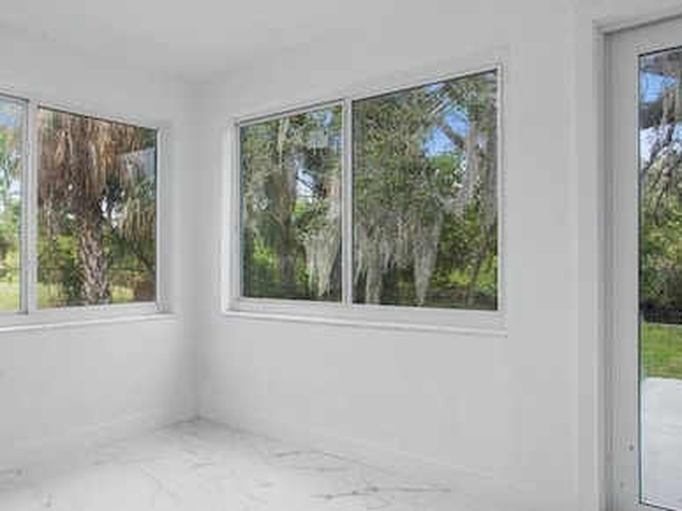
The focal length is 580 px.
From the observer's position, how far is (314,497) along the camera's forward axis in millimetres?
2815

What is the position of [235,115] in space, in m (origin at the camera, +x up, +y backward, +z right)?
(0.98, -3.96, -0.75)

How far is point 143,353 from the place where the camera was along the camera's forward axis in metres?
3.75

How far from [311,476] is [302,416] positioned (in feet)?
1.76

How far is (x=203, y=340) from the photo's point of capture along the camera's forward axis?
4099 millimetres

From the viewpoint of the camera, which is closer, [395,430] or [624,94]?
[624,94]

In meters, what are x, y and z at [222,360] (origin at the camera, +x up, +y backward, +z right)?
(-0.74, -3.99, -0.84)

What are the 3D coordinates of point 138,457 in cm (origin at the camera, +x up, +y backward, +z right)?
(-118, -325, -119)

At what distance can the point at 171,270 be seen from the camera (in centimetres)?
402

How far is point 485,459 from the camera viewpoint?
9.54 ft

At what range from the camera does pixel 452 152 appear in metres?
3.19

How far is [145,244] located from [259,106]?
4.10ft

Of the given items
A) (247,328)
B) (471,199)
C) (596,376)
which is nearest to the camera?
(596,376)

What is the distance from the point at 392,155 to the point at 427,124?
27 cm

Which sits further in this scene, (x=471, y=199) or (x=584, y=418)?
(x=471, y=199)

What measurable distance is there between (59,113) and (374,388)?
254 cm

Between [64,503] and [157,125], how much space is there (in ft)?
8.32

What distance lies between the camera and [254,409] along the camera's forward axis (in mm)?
3814

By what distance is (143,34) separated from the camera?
3.22 meters

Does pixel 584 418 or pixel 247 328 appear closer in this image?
pixel 584 418

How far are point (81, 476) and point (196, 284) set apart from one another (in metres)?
1.58

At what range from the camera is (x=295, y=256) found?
12.6ft

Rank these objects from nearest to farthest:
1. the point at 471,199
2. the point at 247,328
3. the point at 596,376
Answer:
the point at 596,376 → the point at 471,199 → the point at 247,328
